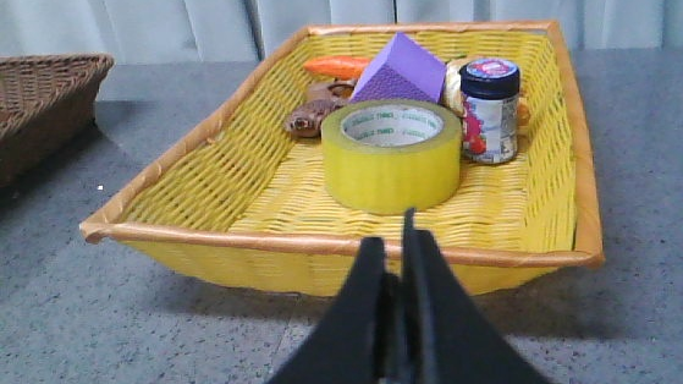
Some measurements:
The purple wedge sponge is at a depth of 52.6 cm.
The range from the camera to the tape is 42.9 cm.
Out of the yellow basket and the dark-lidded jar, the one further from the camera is the dark-lidded jar.
